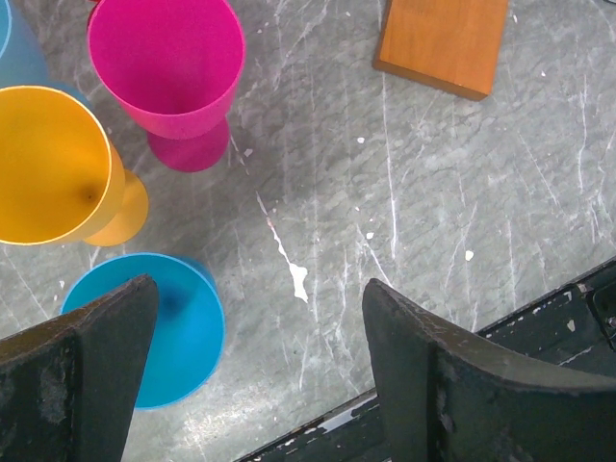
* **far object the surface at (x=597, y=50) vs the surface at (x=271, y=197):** surface at (x=597, y=50)
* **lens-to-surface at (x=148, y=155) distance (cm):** 37.4
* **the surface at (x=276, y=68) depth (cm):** 40.6
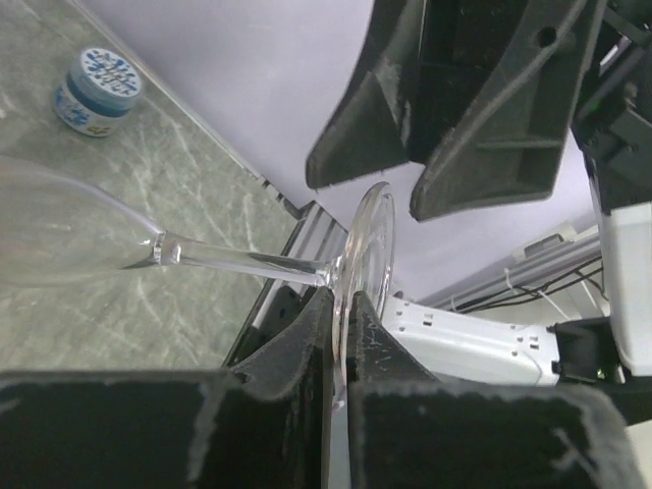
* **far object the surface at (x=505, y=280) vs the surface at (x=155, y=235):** surface at (x=505, y=280)
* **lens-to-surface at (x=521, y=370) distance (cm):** 38.0
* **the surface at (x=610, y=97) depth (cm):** 24.3
